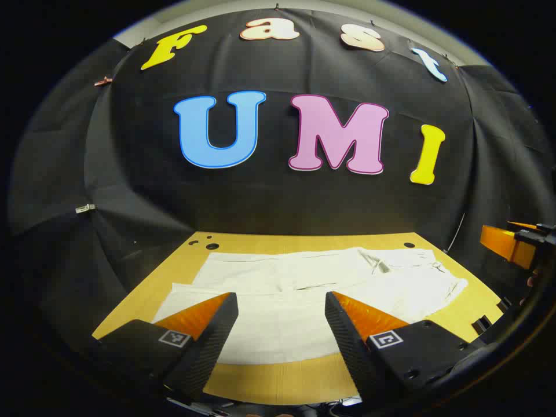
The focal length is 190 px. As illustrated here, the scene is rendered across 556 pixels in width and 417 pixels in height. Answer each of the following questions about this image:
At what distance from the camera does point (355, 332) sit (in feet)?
0.266

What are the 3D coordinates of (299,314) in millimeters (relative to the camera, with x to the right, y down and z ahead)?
(47, 270, 350)

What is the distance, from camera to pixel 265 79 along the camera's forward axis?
47.0cm

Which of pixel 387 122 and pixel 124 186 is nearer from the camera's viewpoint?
pixel 387 122

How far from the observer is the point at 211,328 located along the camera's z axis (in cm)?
9.2

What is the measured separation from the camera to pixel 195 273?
1.677 ft

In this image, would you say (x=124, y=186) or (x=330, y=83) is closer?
(x=330, y=83)

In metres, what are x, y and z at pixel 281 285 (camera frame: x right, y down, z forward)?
(0.008, 0.238, 0.468)

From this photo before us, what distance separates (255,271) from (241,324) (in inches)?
8.57

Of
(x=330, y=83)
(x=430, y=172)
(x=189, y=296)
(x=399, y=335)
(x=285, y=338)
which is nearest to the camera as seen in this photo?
(x=399, y=335)

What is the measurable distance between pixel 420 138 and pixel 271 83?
59.2 cm

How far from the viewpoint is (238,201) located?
70.6 cm

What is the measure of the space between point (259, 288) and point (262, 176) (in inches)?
16.45

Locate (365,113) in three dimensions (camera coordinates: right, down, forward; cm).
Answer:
(29.1, -36.7, 50.1)

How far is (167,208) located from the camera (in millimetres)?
729

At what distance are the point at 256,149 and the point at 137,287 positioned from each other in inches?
25.20

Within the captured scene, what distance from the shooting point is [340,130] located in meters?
0.541

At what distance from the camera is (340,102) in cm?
49.4

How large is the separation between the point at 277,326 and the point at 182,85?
2.882 ft

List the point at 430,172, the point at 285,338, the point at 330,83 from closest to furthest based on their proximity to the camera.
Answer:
the point at 285,338 → the point at 330,83 → the point at 430,172

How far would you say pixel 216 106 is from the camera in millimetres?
516

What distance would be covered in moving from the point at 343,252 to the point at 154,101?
990 millimetres

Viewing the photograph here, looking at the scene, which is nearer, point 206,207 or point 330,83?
point 330,83
